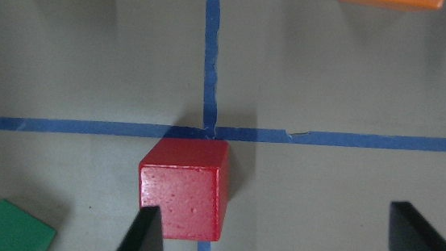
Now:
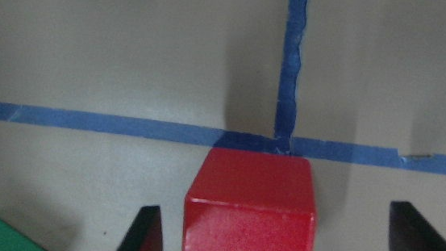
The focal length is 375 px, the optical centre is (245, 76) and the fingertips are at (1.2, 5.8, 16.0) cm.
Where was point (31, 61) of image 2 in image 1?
[32, 87]
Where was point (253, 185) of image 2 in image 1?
[184, 156]
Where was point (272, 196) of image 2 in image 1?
[195, 161]
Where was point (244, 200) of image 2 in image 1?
[176, 163]
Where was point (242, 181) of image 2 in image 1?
[177, 154]
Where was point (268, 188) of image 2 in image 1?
[193, 156]
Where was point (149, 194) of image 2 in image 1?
[121, 175]
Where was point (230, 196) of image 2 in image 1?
[167, 162]
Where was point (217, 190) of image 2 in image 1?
[159, 159]
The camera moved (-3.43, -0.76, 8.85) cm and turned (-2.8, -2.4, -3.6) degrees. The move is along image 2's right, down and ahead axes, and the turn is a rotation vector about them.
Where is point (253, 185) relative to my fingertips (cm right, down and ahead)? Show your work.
In image 1: (184, 156)
Lens distortion: small
Without the rotation = (184, 156) rotated by (2.8, 2.4, 3.6) degrees = (196, 133)
Parallax in x = 196 - 253 = -57 px
Pixels from centre = 196 - 245 = -49 px
Depth = (focal length * move right - pixels from centre * move ahead) / parallax = (375 * (-3.43) - (-49) * 8.85) / (-57) = (-1286.25 - (-433.65)) / (-57) = -852.6 / (-57) = 15.0 cm
Right of the camera = (x - centre x) * depth / focal length = (253 - 245) * 15.0 / 375 = 0.3 cm
Down from the camera = (y - centre y) * depth / focal length = (185 - 76) * 15.0 / 375 = 4.4 cm
From the fingertips = (right, down, depth) - fingertips = (0.3, 4.4, 15.0) - (1.2, 5.8, 16.0) = (-0.9, -1.4, -1.0) cm
Between the fingers? maybe
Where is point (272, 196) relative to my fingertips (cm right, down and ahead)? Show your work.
In image 1: (195, 161)
Lens distortion: small
Without the rotation = (195, 161) rotated by (2.8, 2.4, 3.6) degrees = (207, 139)
Parallax in x = 207 - 272 = -65 px
Pixels from centre = 207 - 245 = -38 px
Depth = (focal length * move right - pixels from centre * move ahead) / parallax = (375 * (-3.43) - (-38) * 8.85) / (-65) = (-1286.25 - (-336.3)) / (-65) = -949.95 / (-65) = 14.6 cm
Right of the camera = (x - centre x) * depth / focal length = (272 - 245) * 14.6 / 375 = 1.1 cm
Down from the camera = (y - centre y) * depth / focal length = (196 - 76) * 14.6 / 375 = 4.7 cm
From the fingertips = (right, down, depth) - fingertips = (1.1, 4.7, 14.6) - (1.2, 5.8, 16.0) = (-0.1, -1.1, -1.4) cm
Between the fingers? maybe
